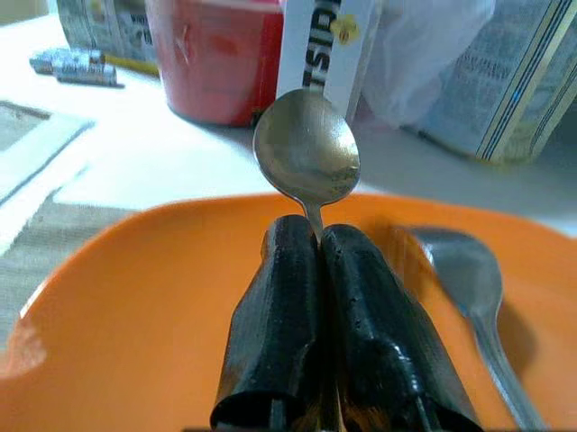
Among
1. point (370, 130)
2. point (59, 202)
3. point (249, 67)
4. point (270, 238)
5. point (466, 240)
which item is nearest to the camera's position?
point (270, 238)

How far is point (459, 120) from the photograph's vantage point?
260 millimetres

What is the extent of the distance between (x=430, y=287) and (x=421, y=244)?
0.017 meters

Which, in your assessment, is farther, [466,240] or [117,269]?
[466,240]

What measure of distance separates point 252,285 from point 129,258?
70 mm

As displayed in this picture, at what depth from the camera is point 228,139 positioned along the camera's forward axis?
9.76 inches

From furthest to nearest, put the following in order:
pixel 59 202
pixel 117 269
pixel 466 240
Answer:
pixel 59 202
pixel 466 240
pixel 117 269

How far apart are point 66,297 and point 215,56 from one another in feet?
0.556

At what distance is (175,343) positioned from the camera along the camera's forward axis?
0.366 ft

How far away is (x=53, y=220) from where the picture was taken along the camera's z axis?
0.521ft

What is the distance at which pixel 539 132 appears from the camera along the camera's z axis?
27.2 cm

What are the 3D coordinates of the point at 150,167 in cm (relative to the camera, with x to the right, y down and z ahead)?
(-7.9, -2.6, 20.6)

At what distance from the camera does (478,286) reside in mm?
129

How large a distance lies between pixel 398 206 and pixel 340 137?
0.200 feet

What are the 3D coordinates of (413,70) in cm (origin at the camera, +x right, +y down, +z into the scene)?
(7.7, -8.8, 22.5)

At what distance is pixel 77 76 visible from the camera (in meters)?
0.289

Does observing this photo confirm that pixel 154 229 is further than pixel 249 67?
No

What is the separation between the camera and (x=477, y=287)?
0.128 meters

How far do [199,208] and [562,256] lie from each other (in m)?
0.158

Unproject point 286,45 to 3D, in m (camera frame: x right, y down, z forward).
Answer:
(-0.002, -0.092, 0.200)

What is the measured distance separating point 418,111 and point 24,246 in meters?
0.241

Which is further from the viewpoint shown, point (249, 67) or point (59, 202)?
point (249, 67)

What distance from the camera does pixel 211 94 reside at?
242 mm
